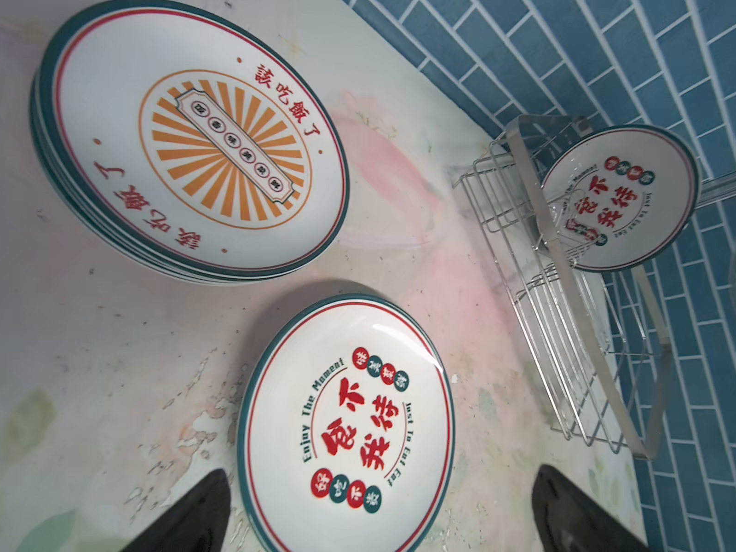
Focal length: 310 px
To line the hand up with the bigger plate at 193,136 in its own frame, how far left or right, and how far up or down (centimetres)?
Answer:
12.0cm left, 8.7cm up.
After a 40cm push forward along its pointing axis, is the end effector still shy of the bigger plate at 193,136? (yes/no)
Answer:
No.
